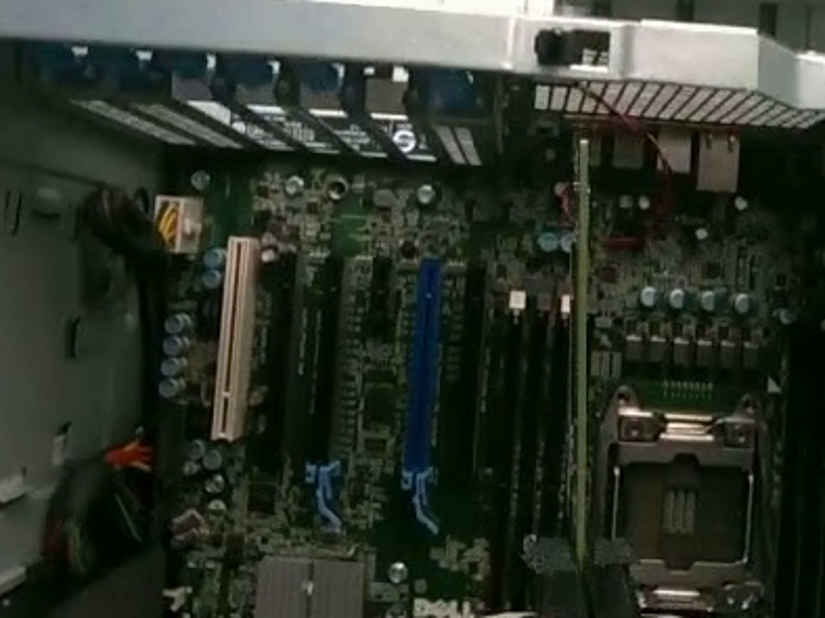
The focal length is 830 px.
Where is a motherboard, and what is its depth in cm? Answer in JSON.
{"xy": [384, 417], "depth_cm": 36.1}
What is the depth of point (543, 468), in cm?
36.0
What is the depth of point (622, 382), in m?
0.364
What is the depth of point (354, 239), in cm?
36.6
